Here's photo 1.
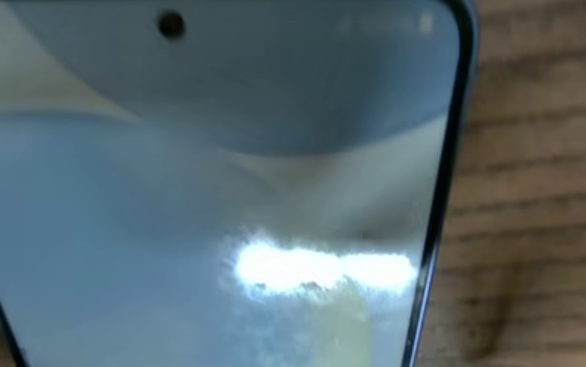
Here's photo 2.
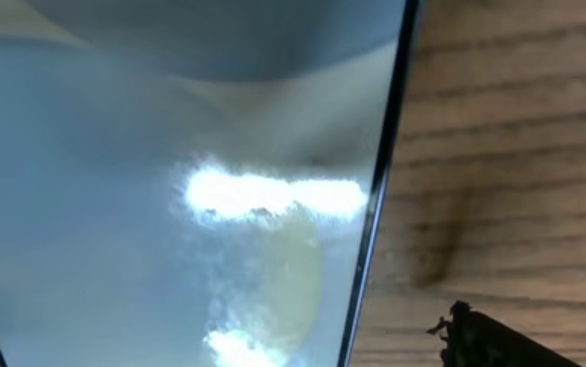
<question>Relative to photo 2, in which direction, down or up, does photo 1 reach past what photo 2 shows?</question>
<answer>up</answer>
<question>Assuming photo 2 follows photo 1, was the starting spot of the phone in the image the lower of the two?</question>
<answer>yes</answer>
